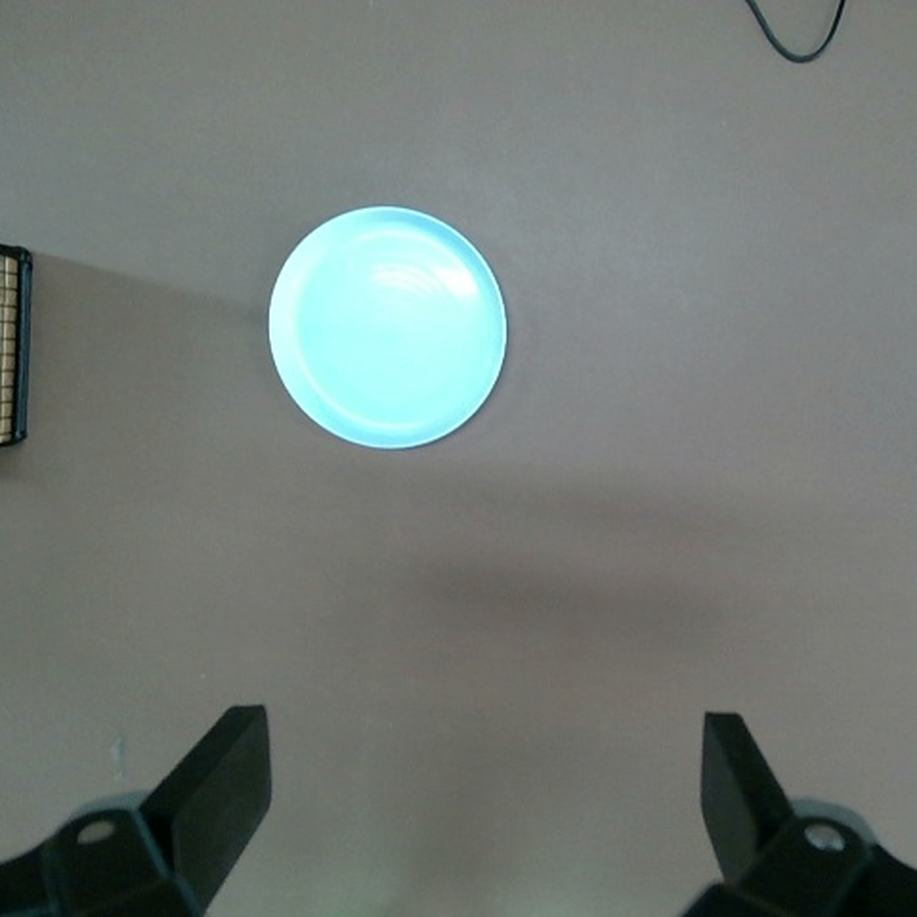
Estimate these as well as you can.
<question>Can I get the width of the light-blue plate? No need to be exact.</question>
<answer>approx. 185 millimetres</answer>
